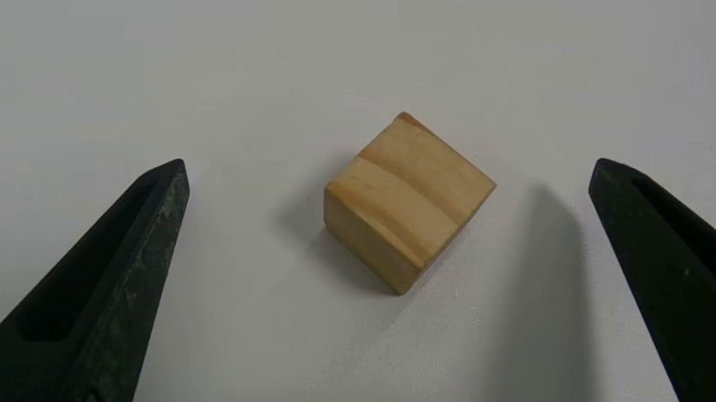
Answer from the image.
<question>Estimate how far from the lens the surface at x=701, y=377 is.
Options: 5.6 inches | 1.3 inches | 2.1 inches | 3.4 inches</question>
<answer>3.4 inches</answer>
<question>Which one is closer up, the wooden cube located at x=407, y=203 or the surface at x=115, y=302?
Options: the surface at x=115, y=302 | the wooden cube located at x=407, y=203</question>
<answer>the surface at x=115, y=302</answer>
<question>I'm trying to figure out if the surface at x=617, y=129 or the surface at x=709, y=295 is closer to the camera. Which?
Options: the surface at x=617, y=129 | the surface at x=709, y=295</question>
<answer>the surface at x=709, y=295</answer>
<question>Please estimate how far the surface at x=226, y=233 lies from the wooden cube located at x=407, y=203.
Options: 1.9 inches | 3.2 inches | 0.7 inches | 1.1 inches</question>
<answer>1.9 inches</answer>
